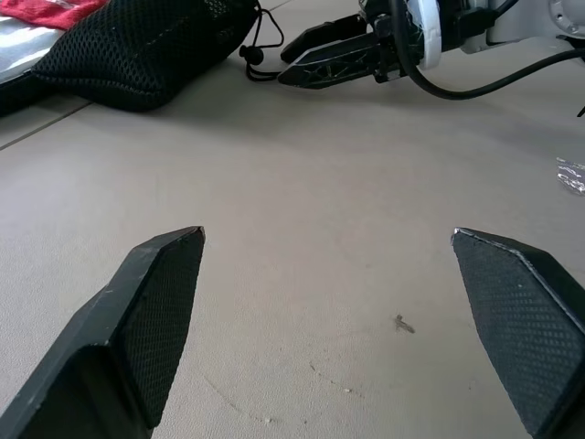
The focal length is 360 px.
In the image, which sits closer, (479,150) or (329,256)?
(329,256)

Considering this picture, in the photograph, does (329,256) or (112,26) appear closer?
(329,256)

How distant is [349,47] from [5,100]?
20.0 cm

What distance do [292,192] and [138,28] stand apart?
14.2cm

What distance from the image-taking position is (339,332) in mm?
128

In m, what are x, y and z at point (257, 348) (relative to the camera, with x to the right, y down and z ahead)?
(-0.012, 0.044, 0.122)

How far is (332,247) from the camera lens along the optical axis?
154 mm

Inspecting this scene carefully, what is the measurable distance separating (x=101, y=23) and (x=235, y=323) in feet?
0.640

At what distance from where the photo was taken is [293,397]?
0.367 ft

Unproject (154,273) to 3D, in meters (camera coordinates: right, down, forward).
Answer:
(-0.026, 0.010, 0.068)

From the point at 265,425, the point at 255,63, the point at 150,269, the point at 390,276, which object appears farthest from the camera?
the point at 255,63

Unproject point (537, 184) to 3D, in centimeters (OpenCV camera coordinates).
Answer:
(14.2, -2.2, 20.6)

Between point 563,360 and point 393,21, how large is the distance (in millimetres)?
202

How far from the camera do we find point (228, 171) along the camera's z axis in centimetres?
18.5

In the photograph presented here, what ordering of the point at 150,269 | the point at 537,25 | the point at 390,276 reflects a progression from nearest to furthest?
the point at 150,269, the point at 390,276, the point at 537,25

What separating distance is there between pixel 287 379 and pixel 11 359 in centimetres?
8.5

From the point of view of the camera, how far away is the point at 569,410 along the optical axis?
0.062 m

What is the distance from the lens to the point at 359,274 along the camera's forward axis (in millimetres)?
145

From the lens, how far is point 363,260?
15.0cm

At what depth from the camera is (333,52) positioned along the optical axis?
22.4cm

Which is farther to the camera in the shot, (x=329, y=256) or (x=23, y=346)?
(x=329, y=256)

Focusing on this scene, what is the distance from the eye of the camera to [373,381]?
0.115 metres
